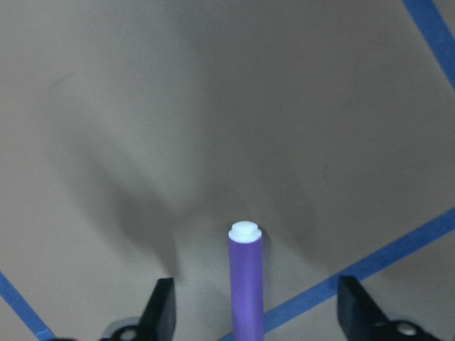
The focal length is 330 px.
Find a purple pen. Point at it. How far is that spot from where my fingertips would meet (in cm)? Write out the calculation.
Where the fingertips would meet: pixel (255, 289), depth ≈ 16.0 cm
Purple pen: pixel (245, 236), depth ≈ 15.0 cm
Forward = object depth − fingertip depth = 15.0 − 16.0 = -1.0 cm
Right of the fingertips ≈ -0.5 cm
Down from the fingertips ≈ -2.8 cm
Straight-line distance = √(forward² + right² + down²) = √((-1.0)² + (-0.5)² + (-2.8)²) = 3.0 cm
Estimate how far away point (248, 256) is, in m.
0.151
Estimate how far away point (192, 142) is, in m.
0.154
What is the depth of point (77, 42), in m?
0.148
